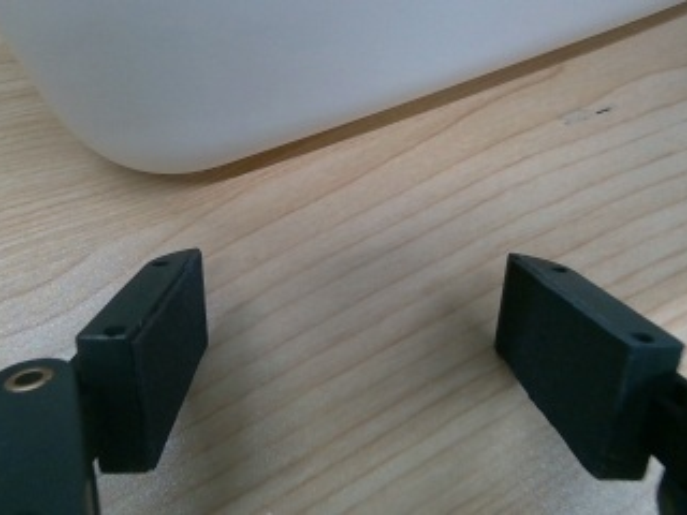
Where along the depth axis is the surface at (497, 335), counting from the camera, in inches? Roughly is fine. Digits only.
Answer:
4
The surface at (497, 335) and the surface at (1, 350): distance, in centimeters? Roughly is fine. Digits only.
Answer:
11
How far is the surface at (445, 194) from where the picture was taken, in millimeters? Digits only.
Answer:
130
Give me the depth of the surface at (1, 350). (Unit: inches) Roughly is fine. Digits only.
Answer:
4
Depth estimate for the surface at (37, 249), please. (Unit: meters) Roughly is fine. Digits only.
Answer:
0.11
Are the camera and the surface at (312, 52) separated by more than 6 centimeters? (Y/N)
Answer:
Y
